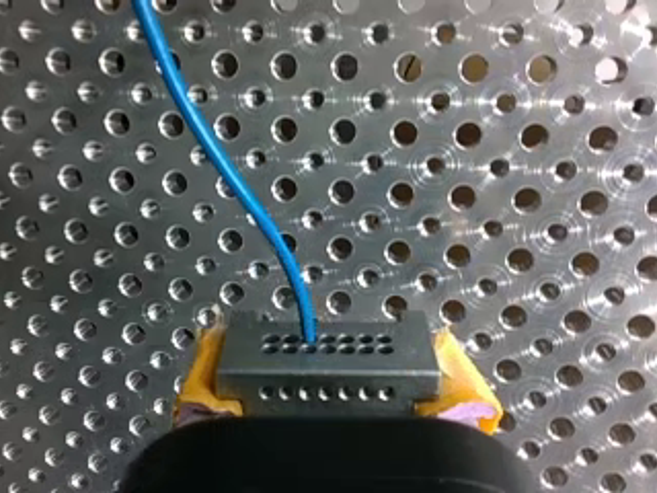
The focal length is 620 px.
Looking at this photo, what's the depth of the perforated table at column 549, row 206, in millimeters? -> About 201 millimeters.
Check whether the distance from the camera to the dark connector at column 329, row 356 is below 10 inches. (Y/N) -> Y.
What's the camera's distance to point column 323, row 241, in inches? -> About 8.5 inches.
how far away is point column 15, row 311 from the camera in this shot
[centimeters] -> About 24.4 centimeters.
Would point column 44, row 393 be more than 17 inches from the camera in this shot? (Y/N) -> N.
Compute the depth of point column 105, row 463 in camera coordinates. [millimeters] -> About 259 millimeters.
